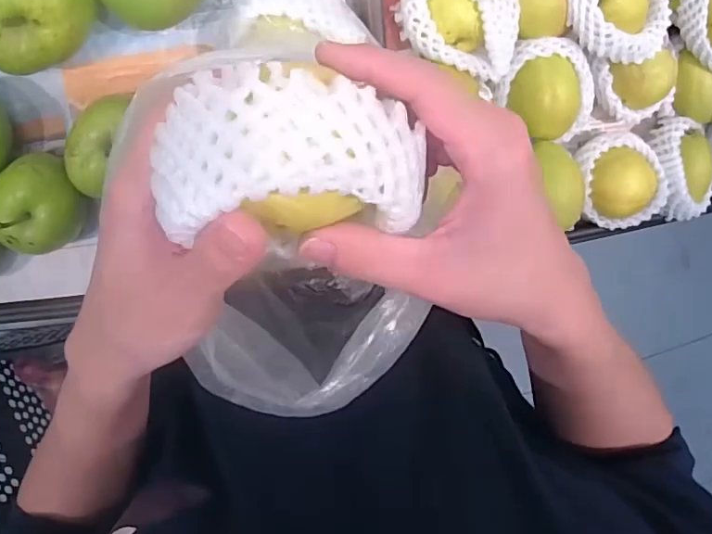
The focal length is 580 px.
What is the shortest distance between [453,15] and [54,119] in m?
0.299

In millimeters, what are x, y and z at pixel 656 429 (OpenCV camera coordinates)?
(196, 110, 327)

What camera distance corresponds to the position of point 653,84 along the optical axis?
0.392 metres

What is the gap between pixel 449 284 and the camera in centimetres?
22.5

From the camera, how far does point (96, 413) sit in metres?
0.249

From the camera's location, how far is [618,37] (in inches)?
14.17

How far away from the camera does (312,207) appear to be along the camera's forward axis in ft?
0.660

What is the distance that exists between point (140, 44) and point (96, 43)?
3.3 centimetres

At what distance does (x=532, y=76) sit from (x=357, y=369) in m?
0.257

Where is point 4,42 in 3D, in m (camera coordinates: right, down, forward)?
(-0.218, -0.136, 0.288)

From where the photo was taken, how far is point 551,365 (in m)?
0.289

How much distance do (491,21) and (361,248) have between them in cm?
22.0

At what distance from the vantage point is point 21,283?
16.11 inches

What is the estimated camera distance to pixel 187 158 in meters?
0.174

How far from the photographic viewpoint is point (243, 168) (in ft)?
0.568

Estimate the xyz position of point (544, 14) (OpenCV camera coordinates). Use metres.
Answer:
(0.139, -0.176, 0.368)
